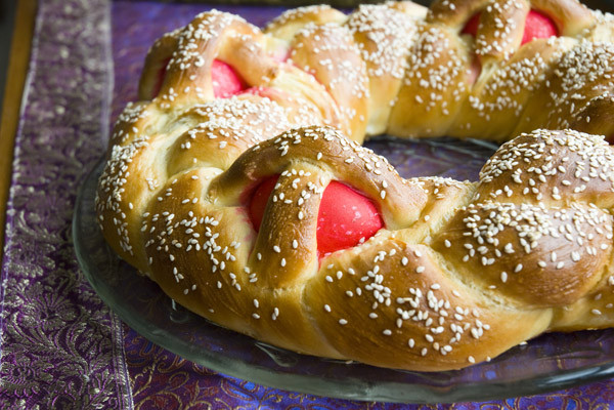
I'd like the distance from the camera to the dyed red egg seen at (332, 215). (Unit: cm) ~40.7 cm
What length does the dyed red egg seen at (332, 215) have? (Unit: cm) ~5.2 cm
